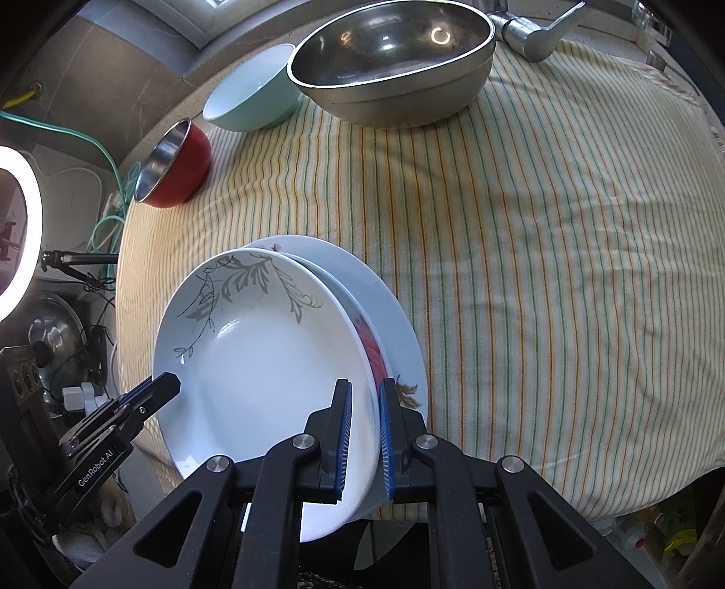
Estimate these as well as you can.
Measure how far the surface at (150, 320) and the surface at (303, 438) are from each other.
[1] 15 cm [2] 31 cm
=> [2] 31 cm
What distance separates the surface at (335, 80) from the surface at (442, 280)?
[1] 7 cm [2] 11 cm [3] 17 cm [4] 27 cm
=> [3] 17 cm
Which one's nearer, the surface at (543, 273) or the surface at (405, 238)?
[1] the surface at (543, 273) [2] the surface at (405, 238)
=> [1] the surface at (543, 273)
